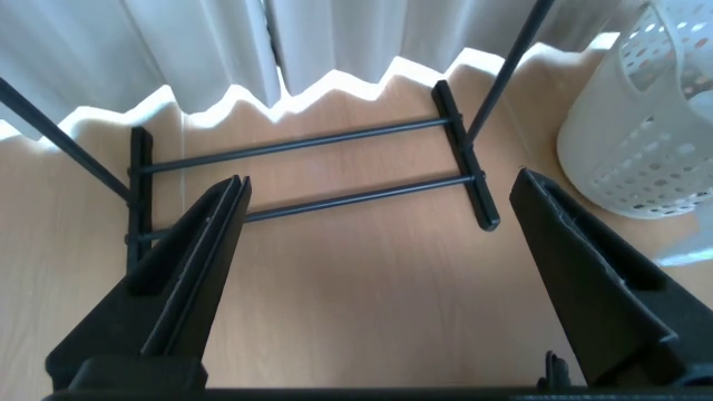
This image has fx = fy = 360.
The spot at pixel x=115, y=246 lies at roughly 78 centimeters from the camera.
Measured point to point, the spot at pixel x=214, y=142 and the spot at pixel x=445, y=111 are 58 centimeters apart.
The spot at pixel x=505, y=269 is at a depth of 77 centimeters.
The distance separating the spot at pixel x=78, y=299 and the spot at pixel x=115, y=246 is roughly 12 centimeters.
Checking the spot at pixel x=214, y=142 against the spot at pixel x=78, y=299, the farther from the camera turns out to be the spot at pixel x=214, y=142.
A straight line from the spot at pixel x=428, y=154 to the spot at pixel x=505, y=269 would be 32 centimeters long.
